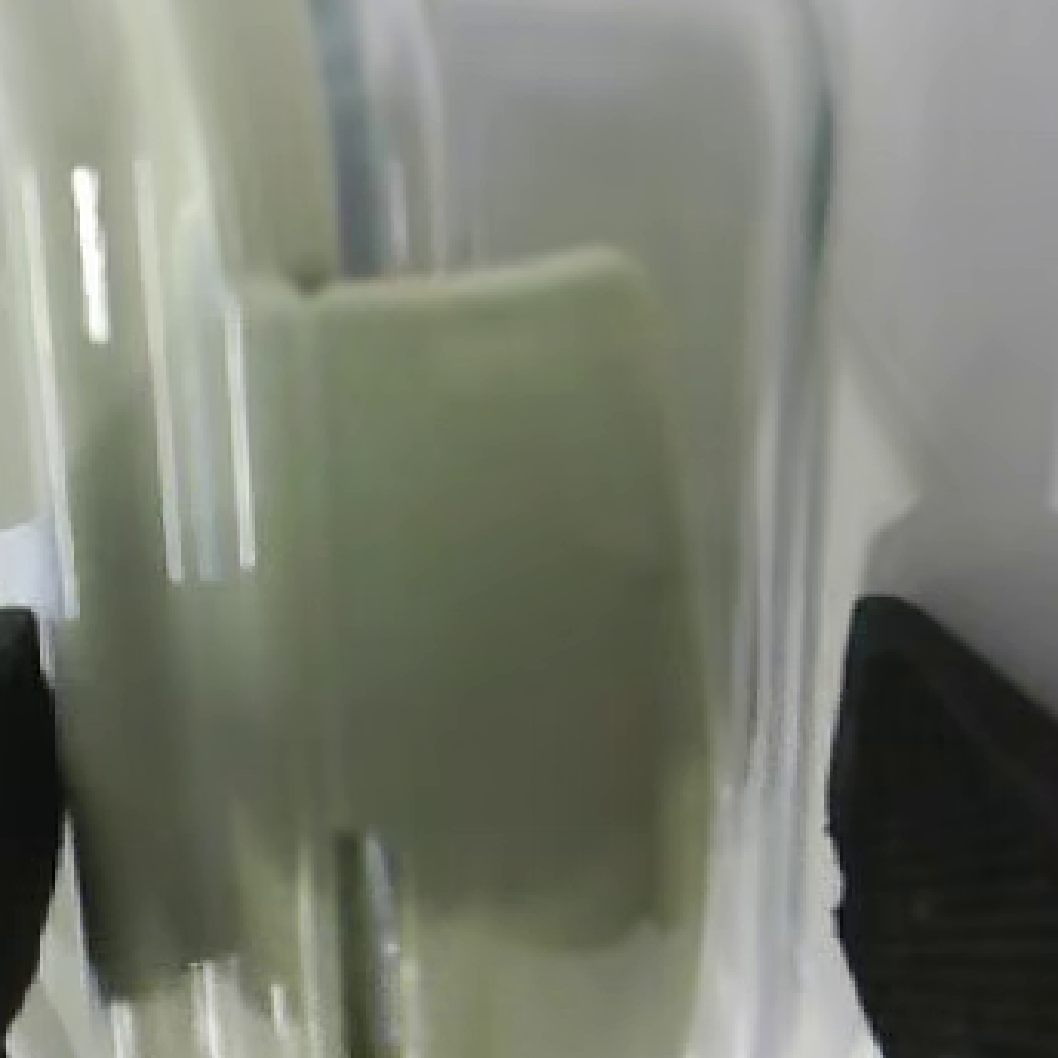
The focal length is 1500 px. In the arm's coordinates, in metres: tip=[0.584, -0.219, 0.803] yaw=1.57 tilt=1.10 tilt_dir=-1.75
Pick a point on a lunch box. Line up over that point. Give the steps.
Lunch box: pixel (392, 478)
Spot straight below the gripper: (766, 620)
Error right in the image ~ 0.026 m (measured parallel to the ground, though from here the point appears left of the landing spot)
Error up in the image ~ 0.030 m
Image right, in the arm's axes = (cos(yaw), sin(yaw)) = (cos(1.57), sin(1.57)) = (0.001, 1.000)
Image up, in the arm's axes = (-sin(yaw), cos(yaw)) = (-1.000, 0.001)
Move = error right * image right + error up * image up = 0.026 * (0.001, 1.000) + 0.030 * (-1.000, 0.001) = (-0.030, 0.026) m
Target = tip + move = (0.584, -0.219) + (-0.030, 0.026) = (0.554, -0.193) m
Length of the move = sqrt((-0.030)**2 + 0.026**2) = 0.040 m
Lined up before moving (within 0.02 m)? 0.040 >= 0.02, so no
